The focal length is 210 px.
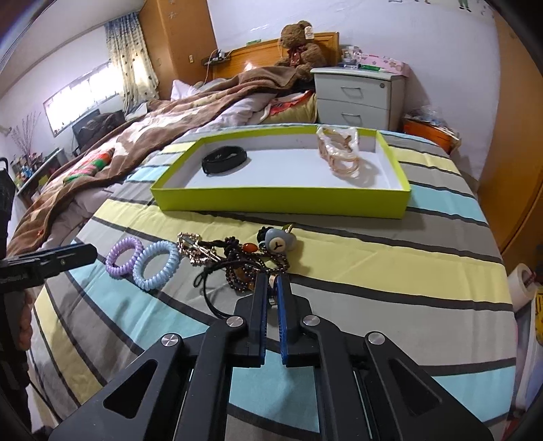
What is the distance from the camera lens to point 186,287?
15.9cm

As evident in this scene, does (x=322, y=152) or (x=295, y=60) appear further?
(x=295, y=60)

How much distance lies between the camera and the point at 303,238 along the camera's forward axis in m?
0.176

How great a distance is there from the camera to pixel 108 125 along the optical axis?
63.73 inches

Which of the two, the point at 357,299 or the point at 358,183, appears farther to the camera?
the point at 358,183

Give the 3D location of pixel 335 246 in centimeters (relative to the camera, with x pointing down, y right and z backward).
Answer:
(1.5, 5.3, -16.5)

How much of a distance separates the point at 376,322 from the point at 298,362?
0.080m

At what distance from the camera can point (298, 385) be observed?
0.098m

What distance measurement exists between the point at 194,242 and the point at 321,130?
200 mm

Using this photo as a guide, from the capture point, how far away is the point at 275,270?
152mm

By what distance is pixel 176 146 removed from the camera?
0.413 metres

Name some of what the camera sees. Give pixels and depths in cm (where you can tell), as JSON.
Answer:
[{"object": "rose-gold bracelets", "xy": [341, 156]}, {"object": "black wristband", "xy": [224, 159]}, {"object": "striped cloth", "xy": [373, 257], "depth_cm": 15.0}, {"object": "green tray", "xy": [278, 203], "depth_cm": 19.0}, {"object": "tangled beaded necklace", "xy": [244, 271]}]

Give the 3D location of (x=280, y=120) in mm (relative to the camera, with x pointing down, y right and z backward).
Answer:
(-496, 46, -872)

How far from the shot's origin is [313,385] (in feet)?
0.315

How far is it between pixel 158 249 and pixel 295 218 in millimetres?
140

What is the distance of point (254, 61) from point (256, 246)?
1915 millimetres

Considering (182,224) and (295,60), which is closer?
(182,224)

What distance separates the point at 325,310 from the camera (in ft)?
0.426
